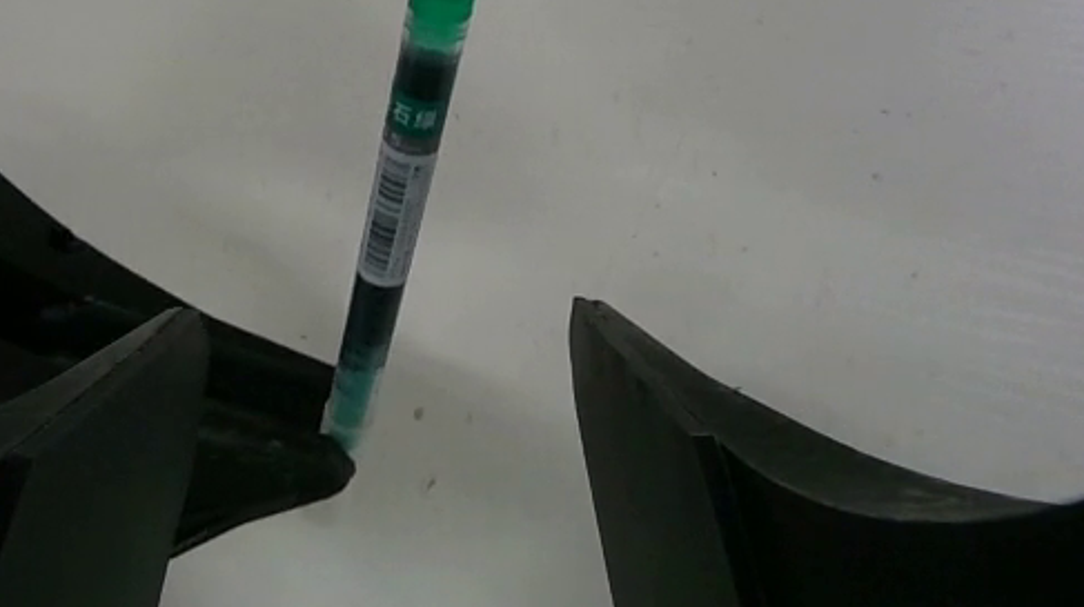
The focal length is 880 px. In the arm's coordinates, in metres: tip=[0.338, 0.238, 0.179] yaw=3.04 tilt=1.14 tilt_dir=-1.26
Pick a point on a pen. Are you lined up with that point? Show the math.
Pen: at (410, 170)
Where the gripper would land, going straight down: (732, 312)
Offset right in the image ≈ 0.010 m (measured in the arm's xy plane; from this camera angle, the point appears left of the landing spot)
Offset up in the image ≈ 0.024 m
Image right, in the arm's axes = (cos(yaw), sin(yaw)) = (cos(3.04), sin(3.04)) = (-0.995, 0.101)
Image up, in the arm's axes = (-sin(yaw), cos(yaw)) = (-0.101, -0.995)
Move = offset right * image right + offset up * image up = 0.010 * (-0.995, 0.101) + 0.024 * (-0.101, -0.995) = (-0.012, -0.023) m
Target = tip + move = (0.338, 0.238) + (-0.012, -0.023) = (0.326, 0.215) m
Length of the move = sqrt((-0.012)^2 + (-0.023)^2) = 0.026 m
Lined up (within 0.02 m)? 0.026 >= 0.02, so no
